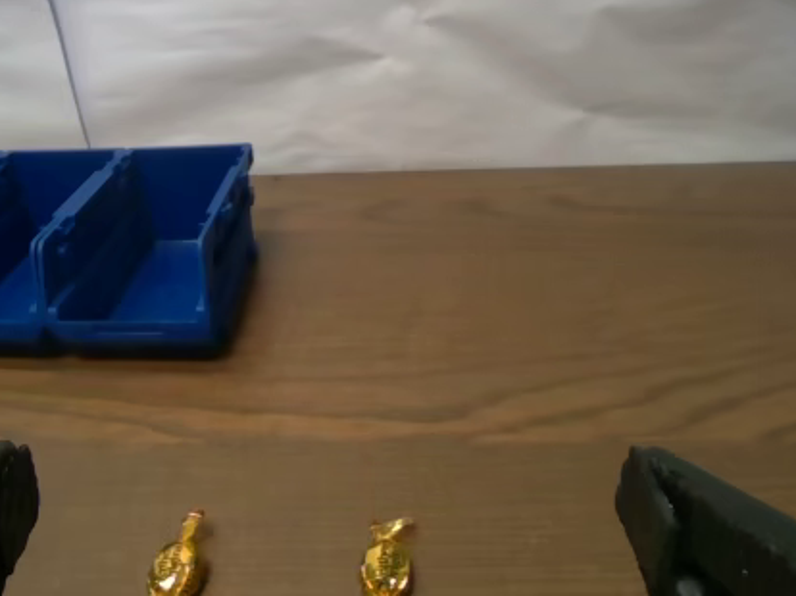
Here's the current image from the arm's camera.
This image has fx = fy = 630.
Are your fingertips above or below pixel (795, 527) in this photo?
above
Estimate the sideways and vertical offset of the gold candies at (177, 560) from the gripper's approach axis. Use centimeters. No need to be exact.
left 7 cm / down 16 cm
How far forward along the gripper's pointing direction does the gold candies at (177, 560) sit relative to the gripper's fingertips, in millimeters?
about 92 mm
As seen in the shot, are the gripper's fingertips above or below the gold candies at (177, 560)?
above
